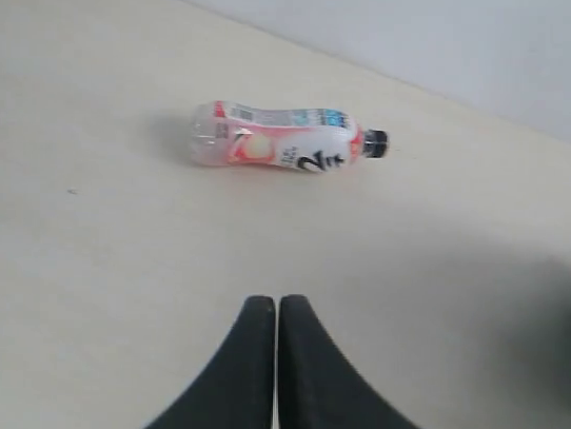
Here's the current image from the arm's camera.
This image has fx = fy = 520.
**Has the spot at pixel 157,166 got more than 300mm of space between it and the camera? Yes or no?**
yes

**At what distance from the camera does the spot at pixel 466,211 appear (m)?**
0.574

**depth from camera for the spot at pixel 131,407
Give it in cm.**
38.1

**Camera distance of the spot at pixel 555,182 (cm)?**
63.3

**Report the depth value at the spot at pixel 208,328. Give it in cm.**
43.0

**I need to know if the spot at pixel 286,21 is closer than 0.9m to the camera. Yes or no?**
yes

